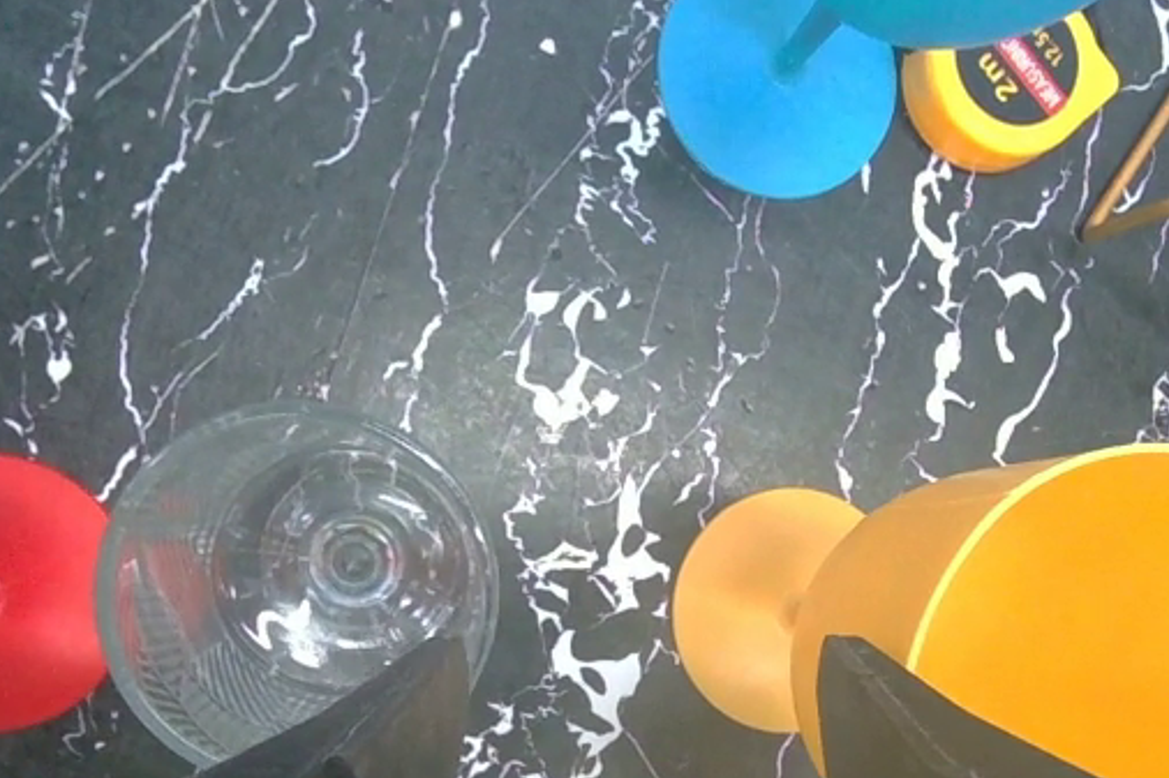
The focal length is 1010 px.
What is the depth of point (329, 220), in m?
0.279
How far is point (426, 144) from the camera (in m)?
0.283
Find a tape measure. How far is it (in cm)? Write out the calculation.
Position in the image: (1001, 100)
Edges: (912, 122), (1117, 74)
Size in the image = √((1117 − 912)² + (122 − 74)²) = 211 px
True size ≈ 6.5 cm
Distance from the camera = focal length × true size ÷ size in the image = 1010 × 6.5 ÷ 211 = 31.1 cm
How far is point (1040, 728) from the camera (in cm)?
20.5
